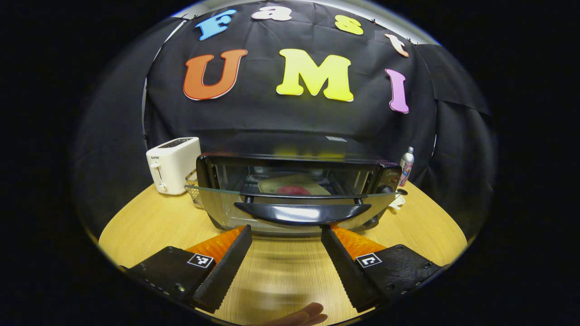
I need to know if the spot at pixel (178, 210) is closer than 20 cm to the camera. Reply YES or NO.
NO

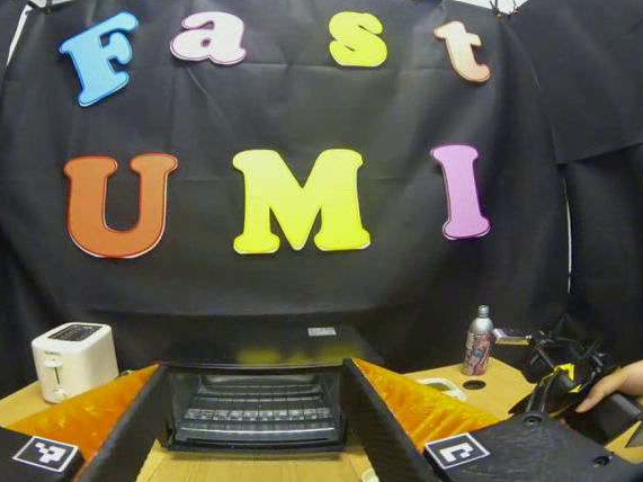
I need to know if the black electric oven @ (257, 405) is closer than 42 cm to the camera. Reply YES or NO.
NO

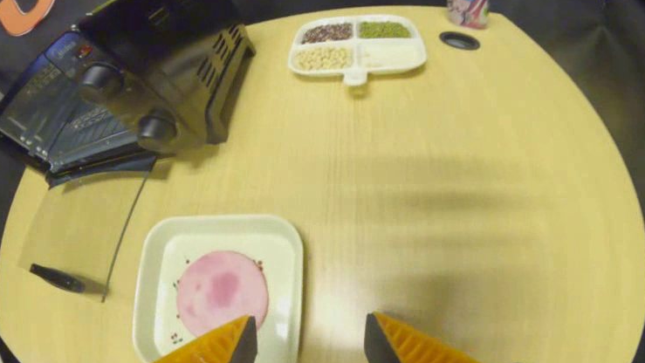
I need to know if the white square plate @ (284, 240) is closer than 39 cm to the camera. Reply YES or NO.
YES

